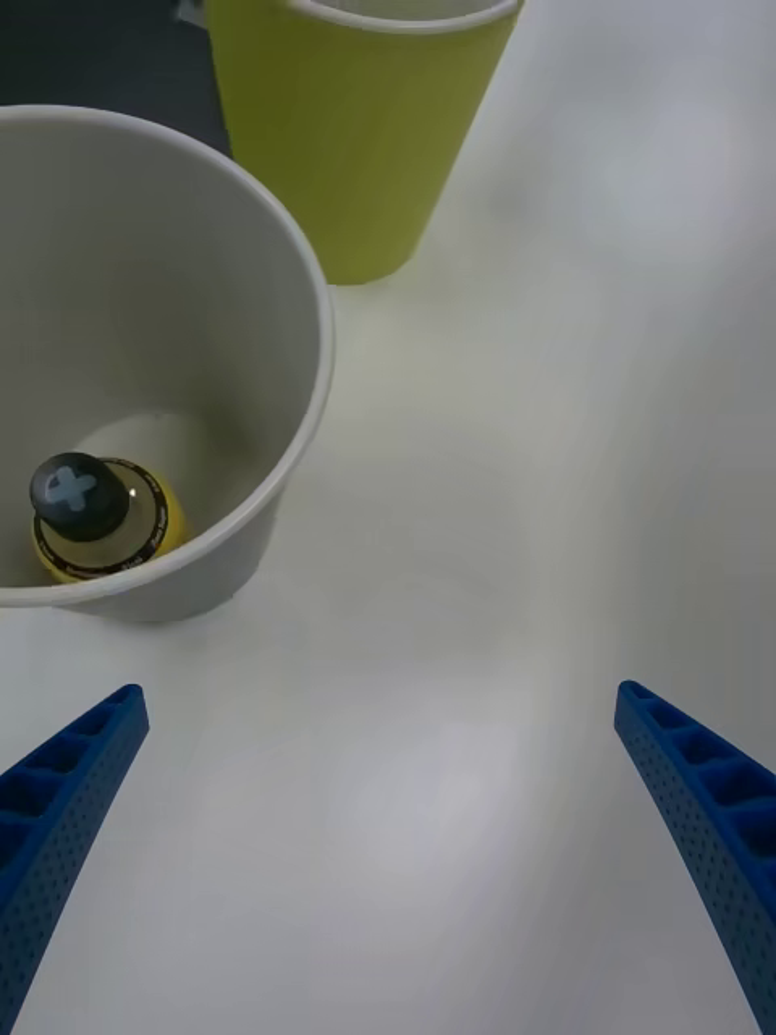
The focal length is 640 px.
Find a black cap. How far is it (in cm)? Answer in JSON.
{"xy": [80, 497], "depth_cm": 25.2}
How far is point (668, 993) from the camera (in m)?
0.400
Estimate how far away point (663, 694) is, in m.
0.463
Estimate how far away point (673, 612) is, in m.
0.486
